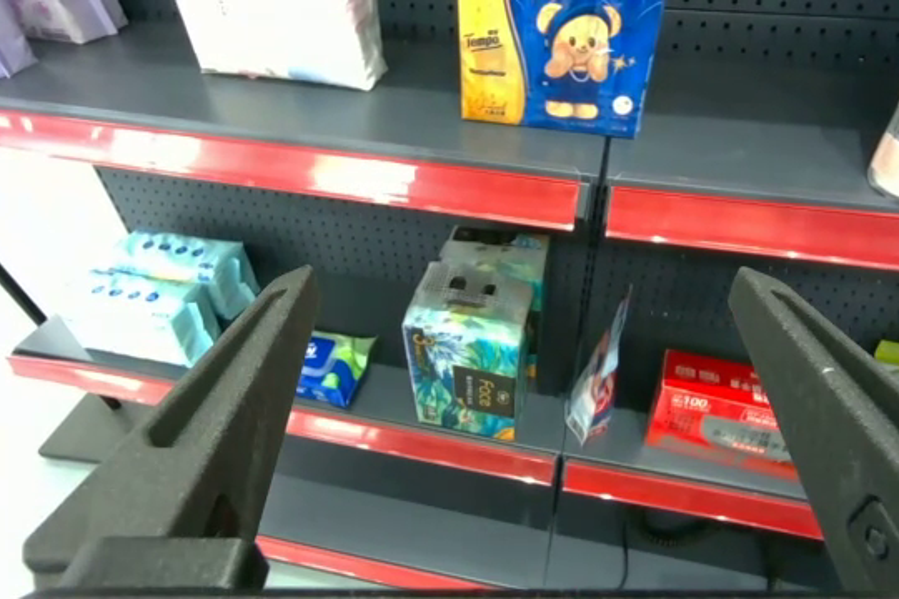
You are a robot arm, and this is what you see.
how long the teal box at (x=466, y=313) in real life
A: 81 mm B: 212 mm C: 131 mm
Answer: B
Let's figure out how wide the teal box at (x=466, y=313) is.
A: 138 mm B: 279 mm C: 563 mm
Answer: A
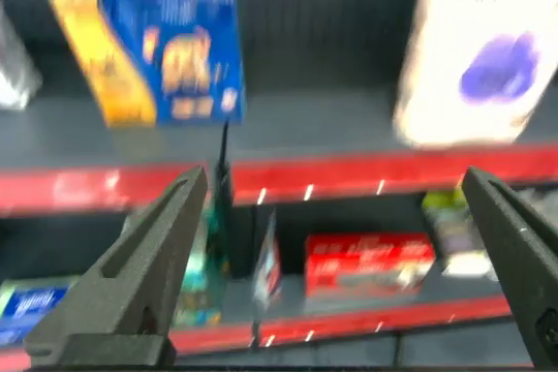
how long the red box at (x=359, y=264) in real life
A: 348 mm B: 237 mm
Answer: B
